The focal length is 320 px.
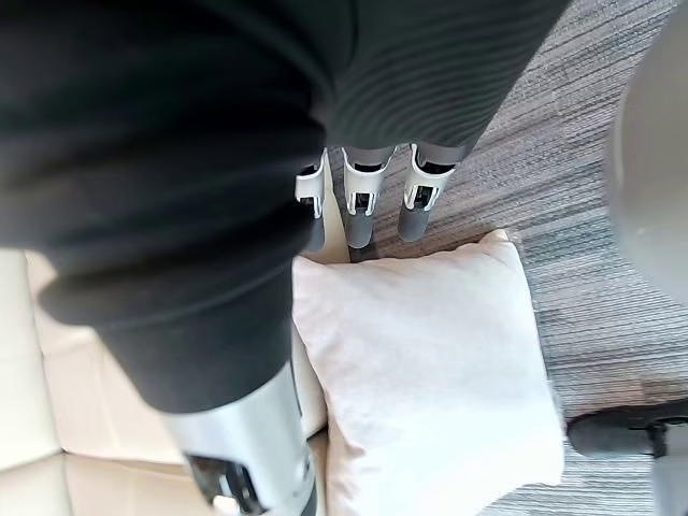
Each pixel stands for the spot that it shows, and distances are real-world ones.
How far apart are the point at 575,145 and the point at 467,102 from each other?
51.7 cm

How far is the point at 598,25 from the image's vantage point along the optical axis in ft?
1.46

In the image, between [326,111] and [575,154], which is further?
[575,154]

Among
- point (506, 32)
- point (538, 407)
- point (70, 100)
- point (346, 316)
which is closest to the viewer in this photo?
point (70, 100)

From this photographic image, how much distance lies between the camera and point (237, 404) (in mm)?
63

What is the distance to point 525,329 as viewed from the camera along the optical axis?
1.499 feet

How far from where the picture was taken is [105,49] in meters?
0.04

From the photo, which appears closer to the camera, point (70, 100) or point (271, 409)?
point (70, 100)

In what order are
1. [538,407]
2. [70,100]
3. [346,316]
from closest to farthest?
[70,100] → [346,316] → [538,407]

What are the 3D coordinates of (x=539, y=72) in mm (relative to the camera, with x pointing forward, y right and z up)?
(485, 305, 301)

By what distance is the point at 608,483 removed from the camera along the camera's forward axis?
0.46 metres

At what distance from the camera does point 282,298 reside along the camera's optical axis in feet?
0.21

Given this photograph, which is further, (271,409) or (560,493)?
(560,493)

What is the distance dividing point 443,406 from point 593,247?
1.070 feet

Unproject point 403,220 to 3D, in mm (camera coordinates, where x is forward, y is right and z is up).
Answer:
(167, 34, 26)

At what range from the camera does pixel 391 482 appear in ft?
1.08

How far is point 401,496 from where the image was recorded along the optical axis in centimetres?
33.2

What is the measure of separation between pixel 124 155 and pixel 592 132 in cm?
59.6

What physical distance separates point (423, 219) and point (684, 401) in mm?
529

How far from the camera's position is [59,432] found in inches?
22.25

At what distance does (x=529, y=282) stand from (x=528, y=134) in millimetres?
226

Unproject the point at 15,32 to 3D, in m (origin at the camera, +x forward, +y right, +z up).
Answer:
(0.034, -0.036, 0.027)
